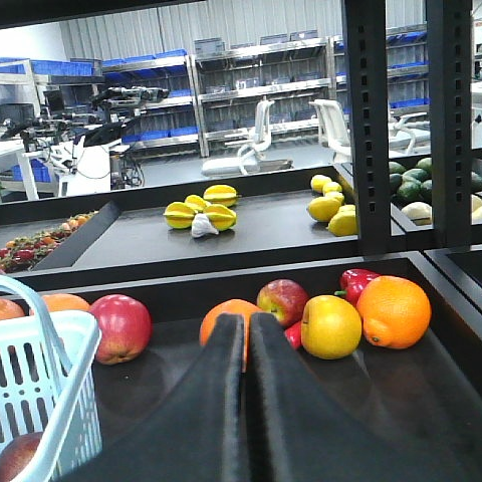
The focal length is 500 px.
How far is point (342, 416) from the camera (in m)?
0.076
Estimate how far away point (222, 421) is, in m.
0.072
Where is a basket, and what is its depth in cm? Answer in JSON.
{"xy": [4, 381], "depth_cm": 54.1}
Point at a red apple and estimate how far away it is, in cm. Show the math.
Position in the image: (123, 316)
Edges: (118, 294), (126, 360)
Size in pixels = √((126 − 118)² + (360 − 294)²) = 66 px
True size ≈ 9.3 cm
Depth = focal length × true size ÷ size in pixels = 500 × 9.3 ÷ 66 = 70.5 cm
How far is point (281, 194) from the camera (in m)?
1.576
